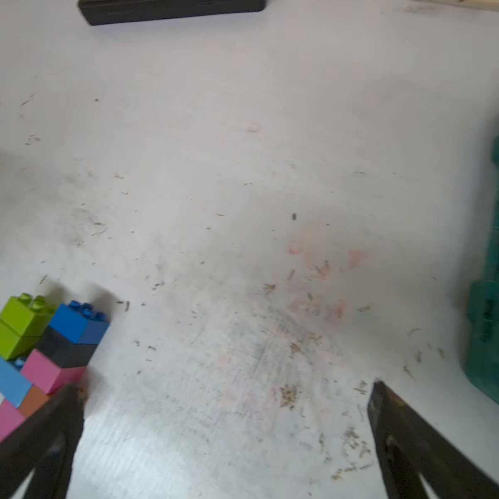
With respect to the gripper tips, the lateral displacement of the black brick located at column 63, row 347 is 0.13 m to the left.
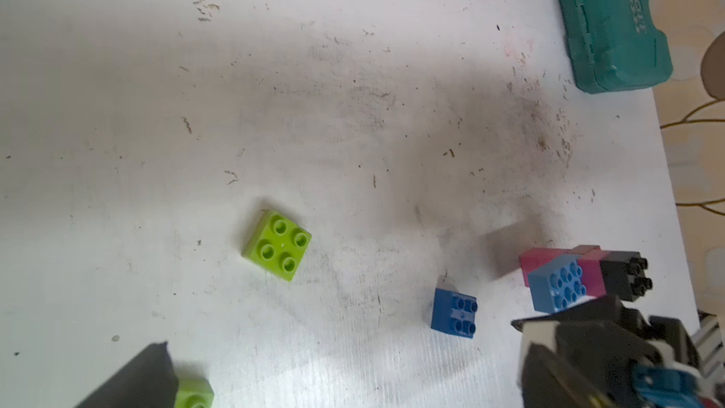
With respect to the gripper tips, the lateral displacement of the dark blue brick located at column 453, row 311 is 0.09 m to the right.
